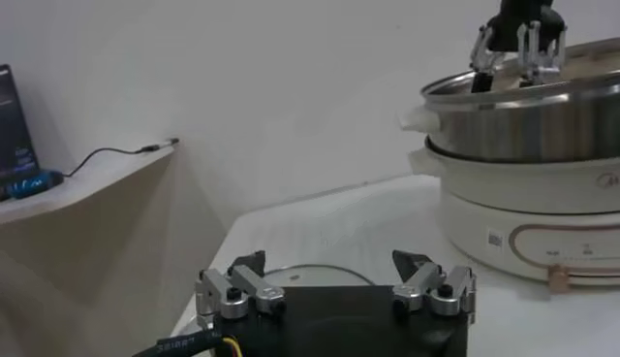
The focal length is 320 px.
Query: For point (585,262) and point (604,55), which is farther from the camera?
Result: point (604,55)
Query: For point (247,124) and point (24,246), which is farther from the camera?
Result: point (24,246)
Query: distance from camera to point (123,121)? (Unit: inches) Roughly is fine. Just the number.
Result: 29
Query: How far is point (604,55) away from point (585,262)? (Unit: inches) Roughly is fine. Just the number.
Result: 12
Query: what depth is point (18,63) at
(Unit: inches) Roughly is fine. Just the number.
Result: 27
